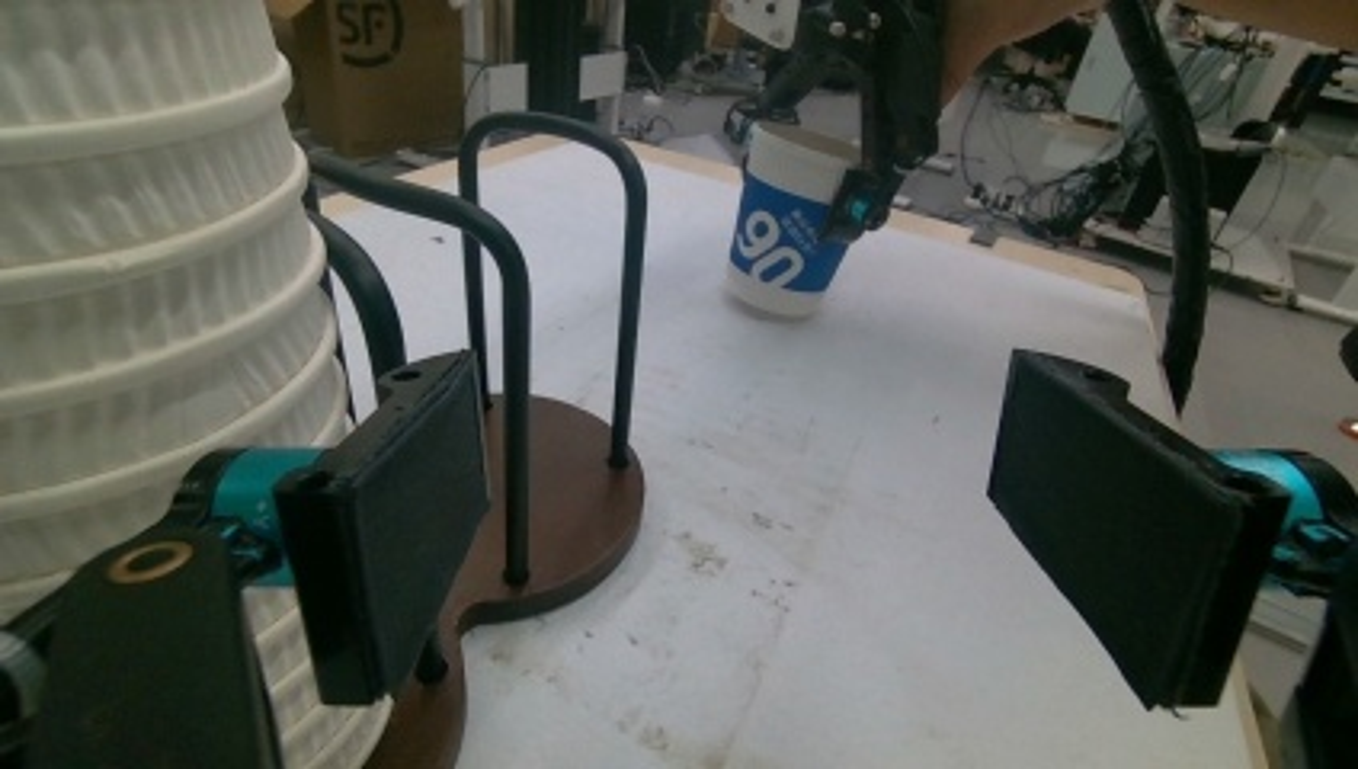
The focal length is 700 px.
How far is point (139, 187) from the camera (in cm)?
8.1
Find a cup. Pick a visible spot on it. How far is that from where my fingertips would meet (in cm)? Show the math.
Where the fingertips would meet: pixel (738, 430), depth ≈ 11.4 cm
Cup: pixel (786, 241), depth ≈ 37.7 cm
Ahead = object depth − fingertip depth = 37.7 − 11.4 = 26.3 cm
Right of the fingertips ≈ 4.8 cm
Down from the fingertips ≈ -8.5 cm
Distance = √(ahead² + right² + down²) = √(26.3² + 4.8² + (-8.5)²) = 28.1 cm
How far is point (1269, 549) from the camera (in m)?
0.07
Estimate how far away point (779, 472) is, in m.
0.29
